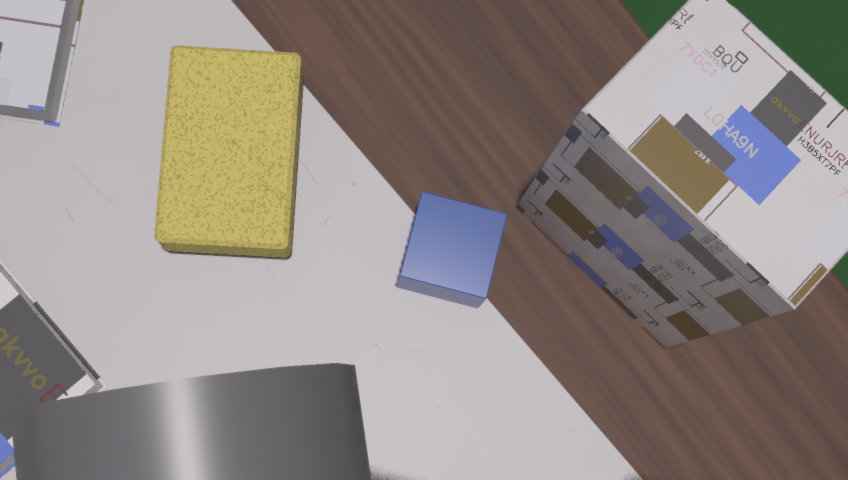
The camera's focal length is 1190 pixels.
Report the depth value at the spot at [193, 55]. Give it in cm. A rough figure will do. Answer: 53 centimeters
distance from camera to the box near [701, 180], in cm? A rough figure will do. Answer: 39 centimeters
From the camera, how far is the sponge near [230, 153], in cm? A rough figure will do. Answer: 52 centimeters
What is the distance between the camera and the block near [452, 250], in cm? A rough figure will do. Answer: 52 centimeters
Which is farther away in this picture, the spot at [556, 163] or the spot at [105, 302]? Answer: The spot at [105, 302]
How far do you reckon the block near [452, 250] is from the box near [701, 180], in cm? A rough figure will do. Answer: 15 centimeters
